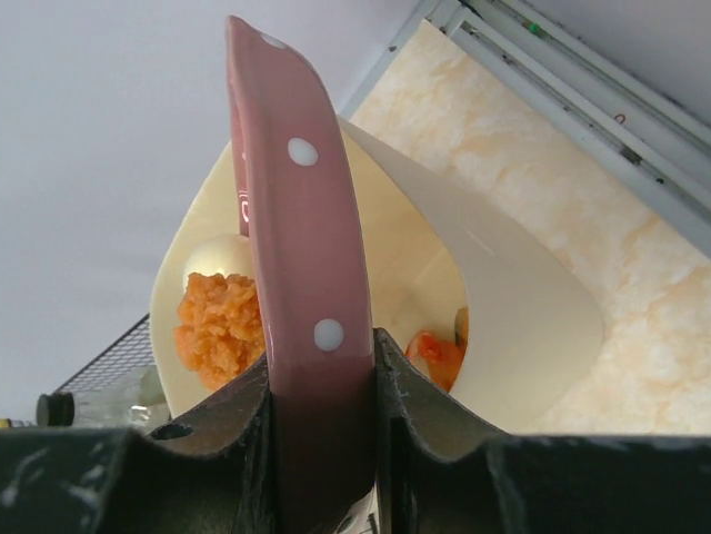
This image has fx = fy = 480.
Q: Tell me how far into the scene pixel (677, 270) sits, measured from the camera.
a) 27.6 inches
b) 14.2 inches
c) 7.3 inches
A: b
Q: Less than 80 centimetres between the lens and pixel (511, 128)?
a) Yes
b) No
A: a
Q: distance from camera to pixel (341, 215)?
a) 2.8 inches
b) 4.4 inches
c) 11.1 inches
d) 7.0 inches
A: b
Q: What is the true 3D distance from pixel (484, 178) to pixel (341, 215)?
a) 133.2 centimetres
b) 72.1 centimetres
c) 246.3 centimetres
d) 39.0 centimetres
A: d
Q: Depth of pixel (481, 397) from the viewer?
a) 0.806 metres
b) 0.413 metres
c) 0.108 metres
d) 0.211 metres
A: d
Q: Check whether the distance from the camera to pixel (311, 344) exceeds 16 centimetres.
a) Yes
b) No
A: b
